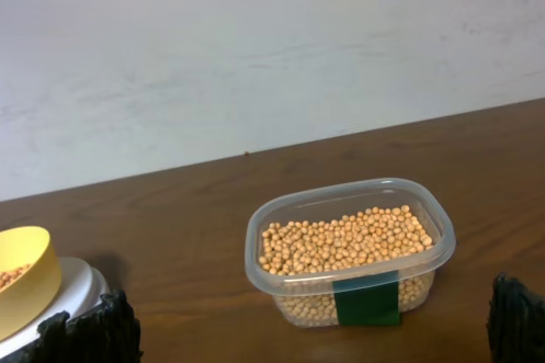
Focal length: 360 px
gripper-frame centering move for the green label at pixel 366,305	right: 46 millimetres / down: 114 millimetres
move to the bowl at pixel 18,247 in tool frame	left: 278 millimetres / down: 115 millimetres / forward: 215 millimetres
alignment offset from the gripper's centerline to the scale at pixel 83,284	left: 207 millimetres / down: 141 millimetres
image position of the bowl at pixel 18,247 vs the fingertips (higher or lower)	higher
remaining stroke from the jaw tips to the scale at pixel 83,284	193 millimetres
